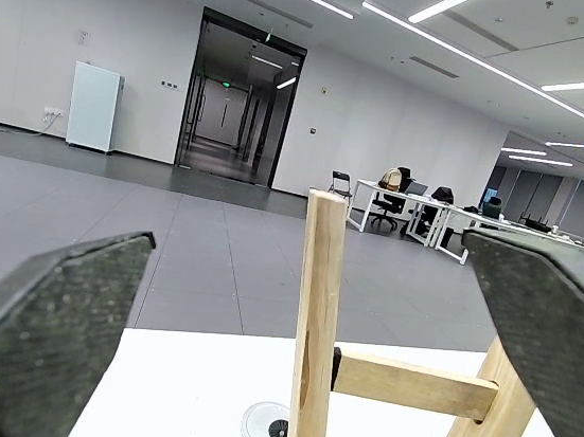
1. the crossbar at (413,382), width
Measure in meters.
0.028 m
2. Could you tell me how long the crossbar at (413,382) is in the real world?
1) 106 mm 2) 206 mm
1
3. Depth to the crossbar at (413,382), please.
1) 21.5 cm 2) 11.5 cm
1
